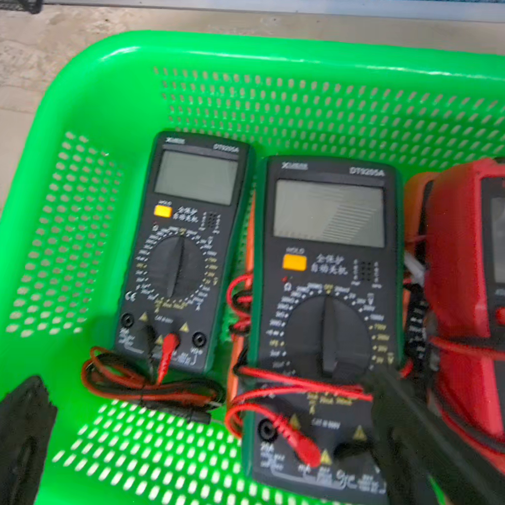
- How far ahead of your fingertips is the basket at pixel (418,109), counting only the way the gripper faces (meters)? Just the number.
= 0.153
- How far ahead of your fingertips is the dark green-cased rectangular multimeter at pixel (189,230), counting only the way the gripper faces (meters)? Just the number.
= 0.159
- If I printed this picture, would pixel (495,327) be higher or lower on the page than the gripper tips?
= higher
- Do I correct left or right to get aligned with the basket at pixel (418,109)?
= right
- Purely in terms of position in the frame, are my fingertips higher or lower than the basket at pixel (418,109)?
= lower
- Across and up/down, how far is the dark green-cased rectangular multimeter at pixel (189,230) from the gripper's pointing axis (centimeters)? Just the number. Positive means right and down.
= -1.6, 4.0
